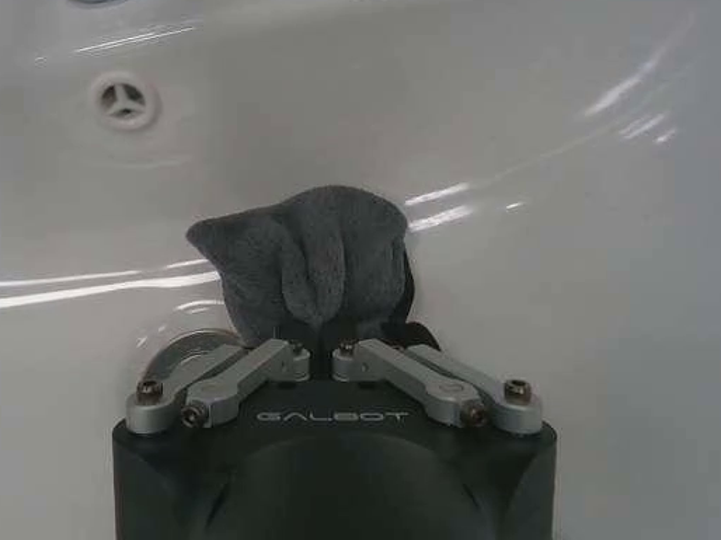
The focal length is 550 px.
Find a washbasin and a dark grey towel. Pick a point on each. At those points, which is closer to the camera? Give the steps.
Washbasin: at (532, 87), depth ≈ 22.8 cm
Dark grey towel: at (313, 258), depth ≈ 20.7 cm
Compare the depths: 20.7 < 22.8
Closer to the camera: dark grey towel
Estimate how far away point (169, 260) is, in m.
0.271
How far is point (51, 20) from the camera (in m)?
0.242
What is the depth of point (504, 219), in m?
0.239
